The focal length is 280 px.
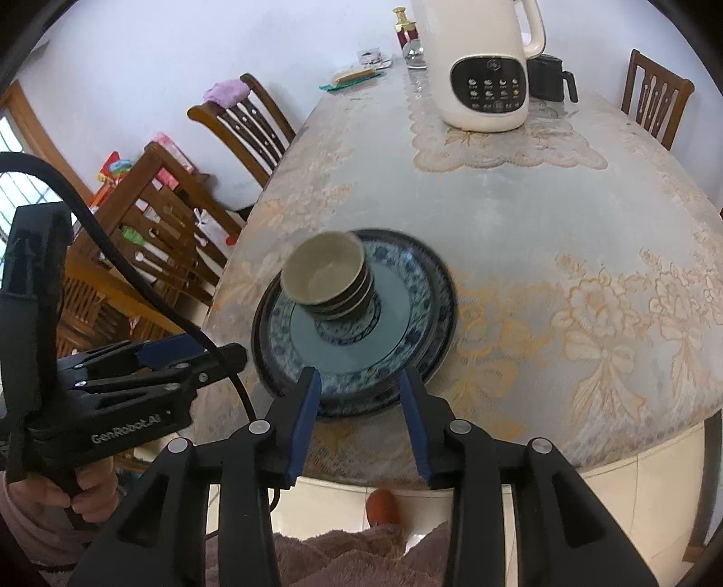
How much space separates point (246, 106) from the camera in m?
0.808

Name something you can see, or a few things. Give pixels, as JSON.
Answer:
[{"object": "cream appliance", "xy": [478, 49]}]

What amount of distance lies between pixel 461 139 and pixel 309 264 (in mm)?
318

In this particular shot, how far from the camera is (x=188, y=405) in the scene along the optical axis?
0.098m

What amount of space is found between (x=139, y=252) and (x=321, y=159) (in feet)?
1.482

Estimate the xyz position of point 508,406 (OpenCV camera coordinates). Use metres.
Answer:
(0.099, 0.070, 0.160)

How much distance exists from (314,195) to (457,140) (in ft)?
0.743

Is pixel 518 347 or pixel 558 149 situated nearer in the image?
pixel 518 347

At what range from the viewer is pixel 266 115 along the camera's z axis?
93.4cm

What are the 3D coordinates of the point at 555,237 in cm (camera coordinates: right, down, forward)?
(18.4, -6.3, 21.3)

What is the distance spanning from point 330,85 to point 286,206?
732mm

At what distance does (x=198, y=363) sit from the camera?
0.424 feet

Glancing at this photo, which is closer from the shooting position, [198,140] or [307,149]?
[307,149]

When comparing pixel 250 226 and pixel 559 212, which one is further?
pixel 250 226

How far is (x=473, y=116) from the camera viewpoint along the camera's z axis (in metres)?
0.308

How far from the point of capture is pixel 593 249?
7.59 inches

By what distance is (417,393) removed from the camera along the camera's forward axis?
101mm

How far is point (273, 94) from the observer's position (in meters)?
1.023
